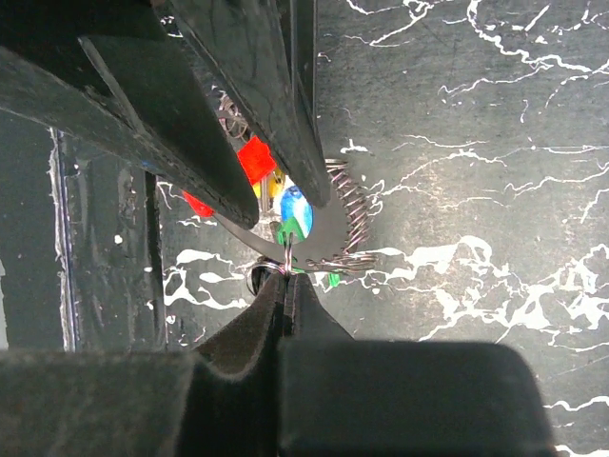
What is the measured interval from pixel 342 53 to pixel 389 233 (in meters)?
0.114

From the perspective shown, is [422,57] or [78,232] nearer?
[422,57]

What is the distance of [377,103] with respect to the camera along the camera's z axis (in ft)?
0.828

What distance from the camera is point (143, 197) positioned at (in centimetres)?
28.3

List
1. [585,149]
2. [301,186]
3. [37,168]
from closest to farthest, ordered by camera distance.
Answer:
[301,186] → [585,149] → [37,168]

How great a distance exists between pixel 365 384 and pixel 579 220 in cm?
26.3

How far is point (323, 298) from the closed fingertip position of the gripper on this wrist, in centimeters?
12.4

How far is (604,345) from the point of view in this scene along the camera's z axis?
0.245 metres

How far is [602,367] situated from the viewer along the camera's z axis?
0.809 ft

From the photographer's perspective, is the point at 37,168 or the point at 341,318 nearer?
the point at 341,318

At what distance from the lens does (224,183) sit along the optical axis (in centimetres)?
12.6

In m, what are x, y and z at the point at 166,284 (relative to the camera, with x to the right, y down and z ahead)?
(-0.094, 0.038, 0.284)

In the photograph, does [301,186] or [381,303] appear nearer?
[301,186]

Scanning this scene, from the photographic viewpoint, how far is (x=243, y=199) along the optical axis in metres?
0.136

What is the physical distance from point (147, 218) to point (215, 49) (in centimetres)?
22.2

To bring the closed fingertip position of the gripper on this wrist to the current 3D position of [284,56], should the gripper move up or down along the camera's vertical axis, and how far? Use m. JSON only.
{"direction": "up", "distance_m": 0.059}

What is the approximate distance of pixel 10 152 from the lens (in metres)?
0.292

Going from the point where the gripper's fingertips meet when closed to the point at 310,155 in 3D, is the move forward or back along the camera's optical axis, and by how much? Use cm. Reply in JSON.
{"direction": "back", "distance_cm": 3.2}

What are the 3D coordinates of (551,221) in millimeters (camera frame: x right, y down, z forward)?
(148, -4, 243)

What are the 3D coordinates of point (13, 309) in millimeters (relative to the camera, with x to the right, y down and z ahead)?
(-215, 60, 304)

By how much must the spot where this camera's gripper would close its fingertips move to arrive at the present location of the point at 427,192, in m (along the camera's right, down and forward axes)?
(0.082, -0.041, 0.104)

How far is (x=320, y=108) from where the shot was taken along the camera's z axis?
0.257m

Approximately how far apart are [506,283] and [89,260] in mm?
280

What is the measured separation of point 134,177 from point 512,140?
0.243 m

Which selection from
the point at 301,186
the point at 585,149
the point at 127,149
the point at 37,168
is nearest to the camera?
the point at 127,149

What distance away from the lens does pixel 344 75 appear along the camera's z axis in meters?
0.253

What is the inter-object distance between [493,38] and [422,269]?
0.143m
